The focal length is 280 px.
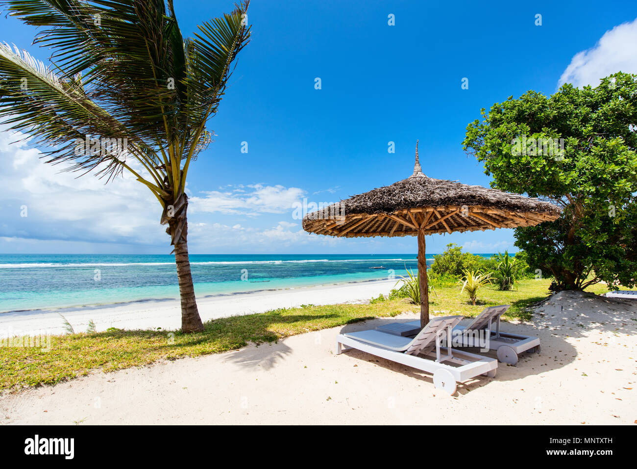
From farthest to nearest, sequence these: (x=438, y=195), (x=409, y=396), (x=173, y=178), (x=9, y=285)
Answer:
1. (x=9, y=285)
2. (x=173, y=178)
3. (x=438, y=195)
4. (x=409, y=396)

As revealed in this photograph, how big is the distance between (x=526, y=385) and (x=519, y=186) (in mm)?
5057

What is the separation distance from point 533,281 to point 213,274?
1239 inches

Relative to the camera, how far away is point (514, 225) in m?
5.87

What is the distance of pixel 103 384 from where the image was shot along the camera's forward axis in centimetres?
379

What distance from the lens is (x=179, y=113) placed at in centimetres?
566

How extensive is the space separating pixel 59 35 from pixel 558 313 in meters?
12.4

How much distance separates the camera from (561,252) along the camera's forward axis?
8.17 metres

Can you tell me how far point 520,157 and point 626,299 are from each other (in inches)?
238

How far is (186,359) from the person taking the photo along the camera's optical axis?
467 cm

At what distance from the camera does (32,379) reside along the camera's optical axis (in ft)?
12.2

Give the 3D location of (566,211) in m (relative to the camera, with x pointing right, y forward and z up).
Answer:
(6.70, 7.60, 0.63)

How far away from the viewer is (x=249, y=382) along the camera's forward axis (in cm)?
389

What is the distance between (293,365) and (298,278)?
26253 mm

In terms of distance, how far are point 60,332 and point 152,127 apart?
716 cm

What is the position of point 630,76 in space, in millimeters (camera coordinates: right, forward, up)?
(7767, 6992, 3929)

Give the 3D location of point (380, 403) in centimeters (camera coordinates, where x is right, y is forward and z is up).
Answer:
(73, 333, -201)

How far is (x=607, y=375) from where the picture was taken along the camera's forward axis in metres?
4.00

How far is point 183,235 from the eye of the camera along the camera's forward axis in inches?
239

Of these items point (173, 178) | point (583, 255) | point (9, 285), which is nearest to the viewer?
point (173, 178)
